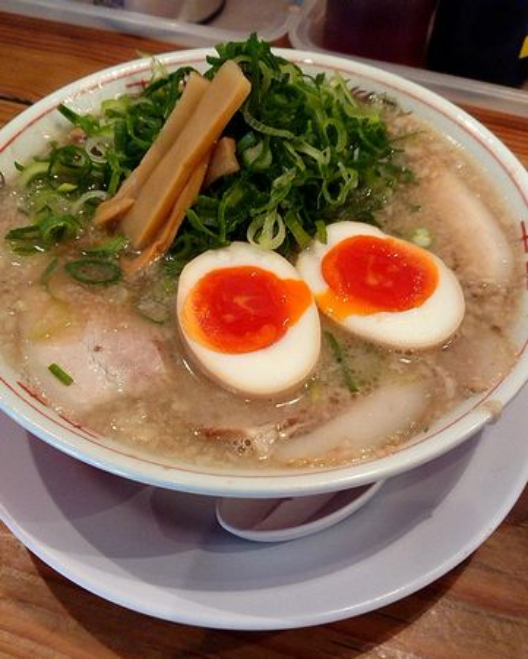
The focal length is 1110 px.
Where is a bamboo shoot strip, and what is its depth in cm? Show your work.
Pixel: (186, 154)
Endpoints: (130, 242), (240, 69)
Span in the image = √((240 - 130)² + (242 - 69)²) = 205 px
Actual span ≈ 6.5 cm
Distance = focal length × actual span / span in the image = 1110 × 6.5 / 205 = 35.2 cm
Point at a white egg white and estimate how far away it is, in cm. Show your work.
Pixel: (391, 322)
Endpoints: (302, 252), (454, 333)
Span in the image = √((454 - 302)² + (333 - 252)²) = 172 px
Actual span ≈ 5.3 cm
Distance = focal length × actual span / span in the image = 1110 × 5.3 / 172 = 34.2 cm
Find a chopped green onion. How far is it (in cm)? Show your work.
Pixel: (342, 363)
Endpoints: (328, 333), (356, 393)
Span in the image = √((356 - 328)² + (393 - 333)²) = 66 px
Actual span ≈ 2.0 cm
Distance = focal length × actual span / span in the image = 1110 × 2.0 / 66 = 33.6 cm
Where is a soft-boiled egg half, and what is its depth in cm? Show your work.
Pixel: (382, 287)
Endpoints: (304, 251), (459, 322)
Span in the image = √((459 - 304)² + (322 - 251)²) = 170 px
Actual span ≈ 5.4 cm
Distance = focal length × actual span / span in the image = 1110 × 5.4 / 170 = 35.3 cm
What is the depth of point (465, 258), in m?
0.368
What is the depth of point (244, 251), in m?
0.356
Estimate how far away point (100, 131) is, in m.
0.389
